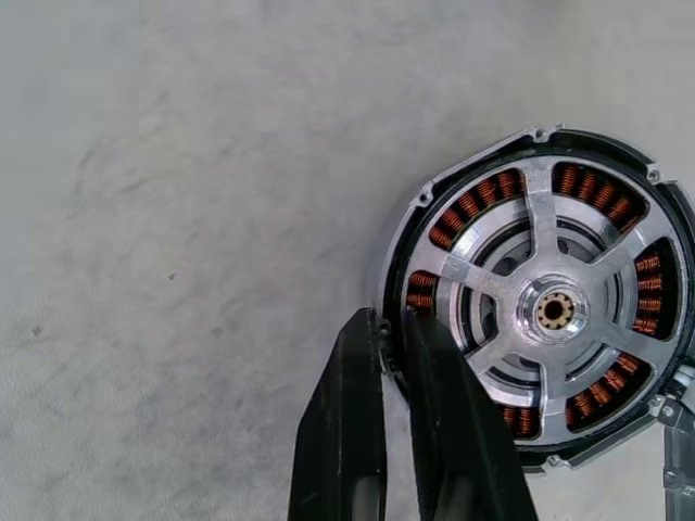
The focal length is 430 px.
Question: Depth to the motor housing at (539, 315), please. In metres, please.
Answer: Maybe 0.097 m.

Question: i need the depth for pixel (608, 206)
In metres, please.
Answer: About 0.102 m from the camera.

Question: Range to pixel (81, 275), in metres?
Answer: 0.111 m or so.

